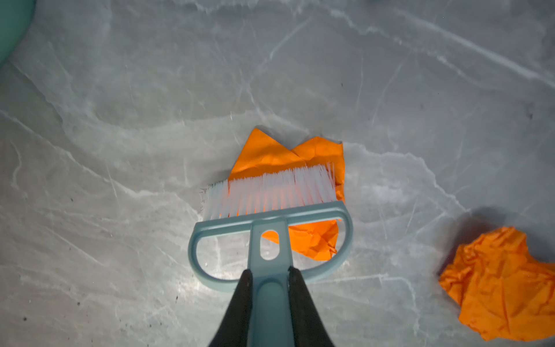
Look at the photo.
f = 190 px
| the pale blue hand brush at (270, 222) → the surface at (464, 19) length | 0.206 meters |
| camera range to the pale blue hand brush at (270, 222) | 0.117 meters |
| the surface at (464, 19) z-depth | 0.150 meters |
